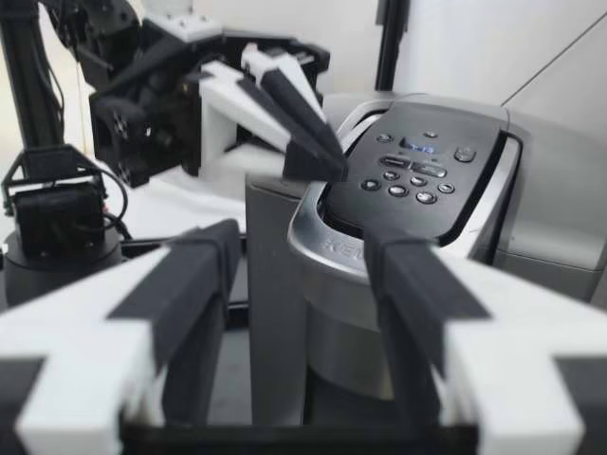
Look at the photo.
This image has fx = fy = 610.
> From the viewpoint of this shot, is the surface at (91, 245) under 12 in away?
No
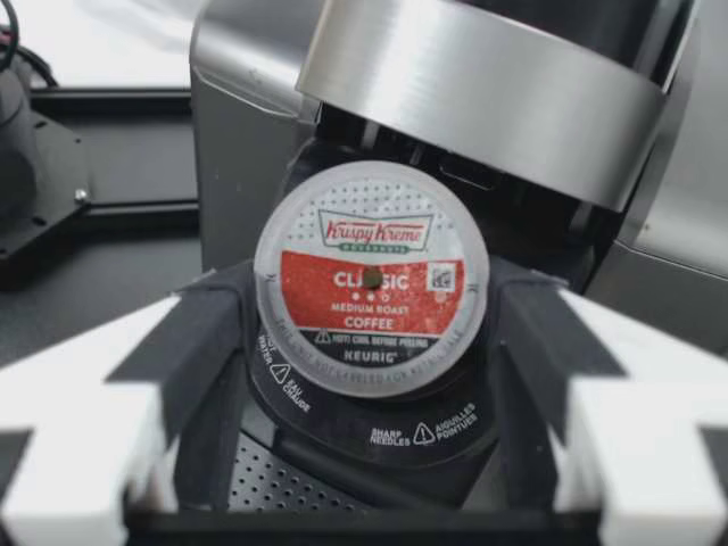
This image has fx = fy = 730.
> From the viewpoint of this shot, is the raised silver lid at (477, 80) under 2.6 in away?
No
